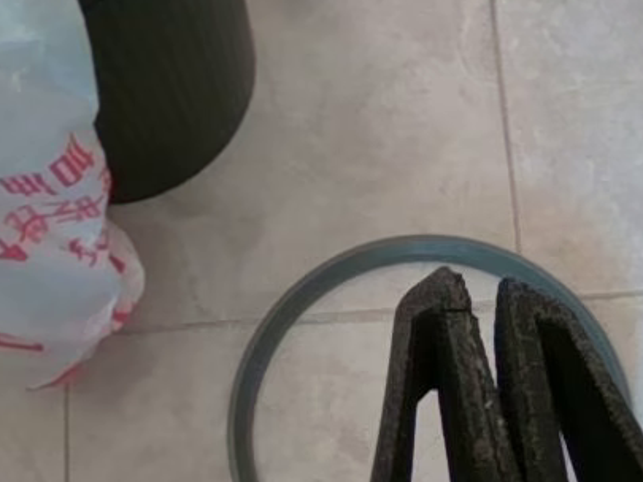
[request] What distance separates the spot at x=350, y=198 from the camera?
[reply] 27.5 in
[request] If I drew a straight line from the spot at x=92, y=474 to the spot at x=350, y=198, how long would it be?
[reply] 9.7 in
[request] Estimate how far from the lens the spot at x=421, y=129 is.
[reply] 27.8 in
